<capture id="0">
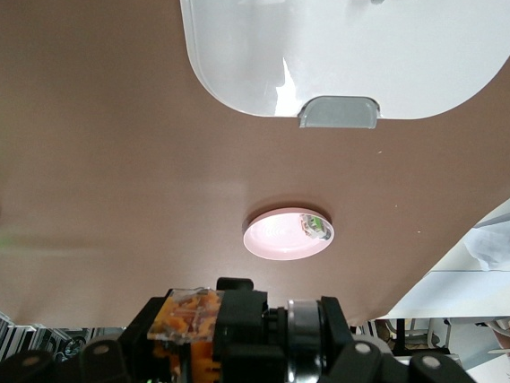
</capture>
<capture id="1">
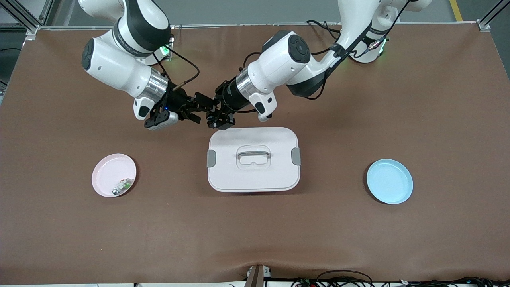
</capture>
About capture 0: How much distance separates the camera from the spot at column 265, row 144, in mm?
516 mm

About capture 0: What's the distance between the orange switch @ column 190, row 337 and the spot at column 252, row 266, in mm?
725 mm

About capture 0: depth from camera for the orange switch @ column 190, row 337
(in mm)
121 mm

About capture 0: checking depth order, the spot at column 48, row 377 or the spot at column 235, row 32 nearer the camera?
the spot at column 48, row 377

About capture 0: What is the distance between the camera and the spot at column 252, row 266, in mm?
834 mm

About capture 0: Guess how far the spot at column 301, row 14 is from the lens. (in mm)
220 mm

